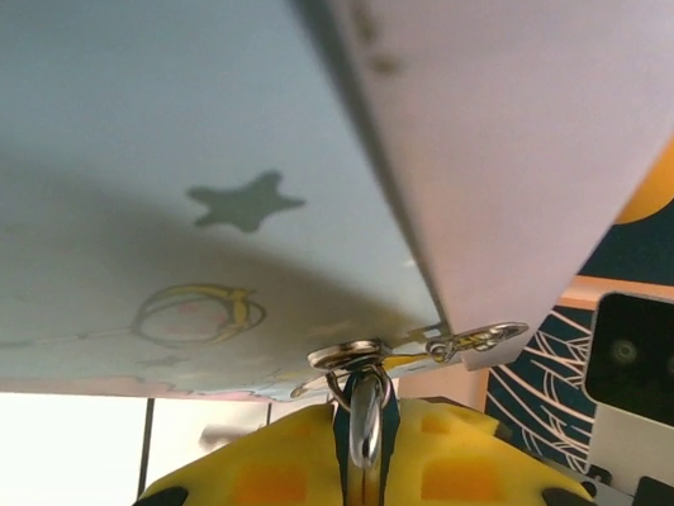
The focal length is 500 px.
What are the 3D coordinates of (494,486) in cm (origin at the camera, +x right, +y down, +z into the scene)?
(2.1, 3.1, 6.5)

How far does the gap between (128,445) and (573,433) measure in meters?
0.622

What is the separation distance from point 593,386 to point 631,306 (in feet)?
0.109

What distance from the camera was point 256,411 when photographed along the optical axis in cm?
25.6

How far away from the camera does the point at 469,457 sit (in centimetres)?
7.1

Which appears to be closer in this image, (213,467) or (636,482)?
(213,467)

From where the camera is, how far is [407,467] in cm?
6.9

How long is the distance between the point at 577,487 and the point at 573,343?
641 mm

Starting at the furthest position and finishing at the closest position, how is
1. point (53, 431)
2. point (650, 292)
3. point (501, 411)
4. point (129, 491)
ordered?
point (501, 411) → point (650, 292) → point (129, 491) → point (53, 431)

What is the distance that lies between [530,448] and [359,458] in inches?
26.49

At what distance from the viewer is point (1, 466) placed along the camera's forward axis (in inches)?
4.90

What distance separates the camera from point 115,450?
0.531 ft

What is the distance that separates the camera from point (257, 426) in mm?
258

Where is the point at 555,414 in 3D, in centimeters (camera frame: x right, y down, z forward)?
(28.5, 21.0, 64.1)

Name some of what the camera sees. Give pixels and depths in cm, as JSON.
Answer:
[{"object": "padlock", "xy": [365, 441], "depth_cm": 7.1}]

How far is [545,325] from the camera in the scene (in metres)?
0.646

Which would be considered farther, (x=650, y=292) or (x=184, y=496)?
(x=650, y=292)

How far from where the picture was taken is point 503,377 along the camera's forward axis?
2.173 feet
